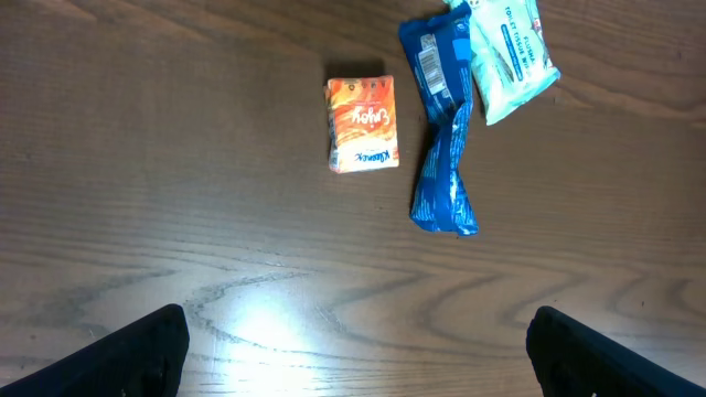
depth from camera for the surface at x=597, y=368
Report lengths in inches.
Close to 2.7 inches.
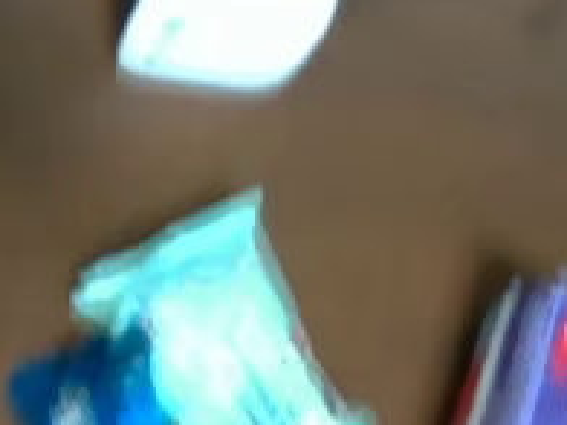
depth from camera for the surface at x=493, y=310
Report lengths in inches.
Close to 19.4 inches.
